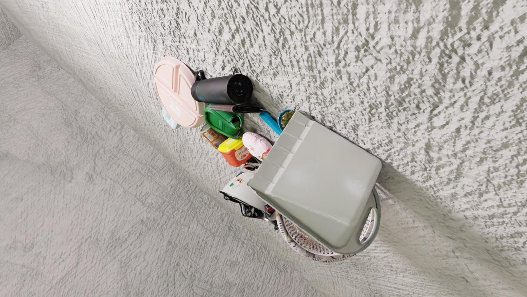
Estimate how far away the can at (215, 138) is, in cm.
135.0
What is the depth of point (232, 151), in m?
1.275
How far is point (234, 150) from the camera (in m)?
1.162
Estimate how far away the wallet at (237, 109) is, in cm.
95.4
